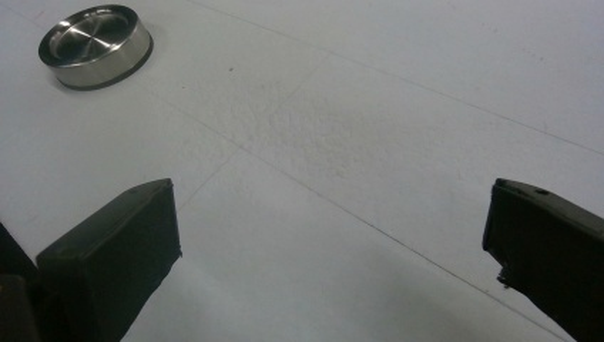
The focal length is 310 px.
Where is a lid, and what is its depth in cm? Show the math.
Position in the image: (96, 43)
Edge pixels: (55, 70), (141, 22)
Size in pixels = √((141 − 55)² + (70 − 22)²) = 98 px
Physical size ≈ 6.5 cm
Depth = focal length × physical size / size in pixels = 310 × 6.5 / 98 = 20.6 cm
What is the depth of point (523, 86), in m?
0.180
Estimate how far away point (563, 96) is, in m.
0.173
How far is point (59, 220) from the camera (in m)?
0.164
